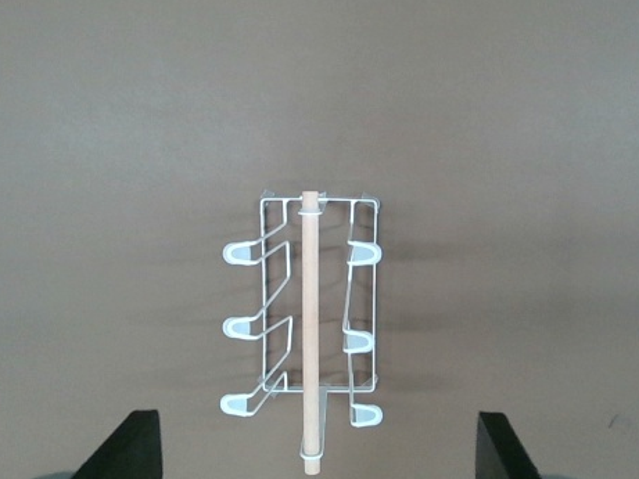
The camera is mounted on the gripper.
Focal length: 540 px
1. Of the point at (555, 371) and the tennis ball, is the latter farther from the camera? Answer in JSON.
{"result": null}
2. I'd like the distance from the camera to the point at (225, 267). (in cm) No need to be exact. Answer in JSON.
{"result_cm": 64}
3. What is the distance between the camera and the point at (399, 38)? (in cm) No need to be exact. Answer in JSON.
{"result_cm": 59}
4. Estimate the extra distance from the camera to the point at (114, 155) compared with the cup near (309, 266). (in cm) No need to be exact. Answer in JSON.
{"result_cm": null}
